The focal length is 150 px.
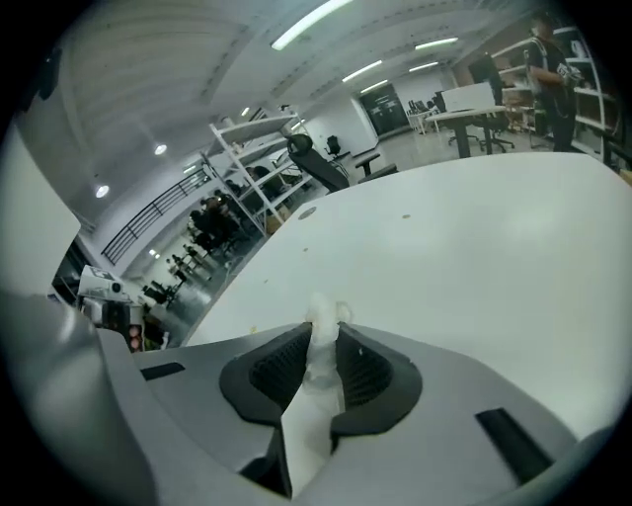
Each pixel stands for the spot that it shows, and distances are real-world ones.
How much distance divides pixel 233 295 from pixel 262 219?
91.07 inches

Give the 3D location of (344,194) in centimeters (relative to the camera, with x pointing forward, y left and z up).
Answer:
(35.6, -5.3, 14.4)

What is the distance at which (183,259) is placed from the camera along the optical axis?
3543 mm

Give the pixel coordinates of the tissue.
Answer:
(314, 390)

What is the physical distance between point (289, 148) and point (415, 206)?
106.1cm

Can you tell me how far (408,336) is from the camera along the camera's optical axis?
3.44 inches

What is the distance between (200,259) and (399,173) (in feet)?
16.114

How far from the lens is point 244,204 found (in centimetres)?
222.2

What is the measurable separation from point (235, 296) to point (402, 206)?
0.334m

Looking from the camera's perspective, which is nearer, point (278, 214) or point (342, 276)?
point (342, 276)

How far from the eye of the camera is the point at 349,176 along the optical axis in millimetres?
3881

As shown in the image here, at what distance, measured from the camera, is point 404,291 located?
11.3 centimetres

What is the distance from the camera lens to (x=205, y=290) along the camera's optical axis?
2.172m

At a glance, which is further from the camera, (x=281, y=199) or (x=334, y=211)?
(x=281, y=199)

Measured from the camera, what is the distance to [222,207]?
9.176 ft

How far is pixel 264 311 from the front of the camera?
18.8cm

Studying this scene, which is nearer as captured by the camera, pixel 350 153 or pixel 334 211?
pixel 334 211

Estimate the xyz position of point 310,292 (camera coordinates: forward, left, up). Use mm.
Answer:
(171, 14, -47)
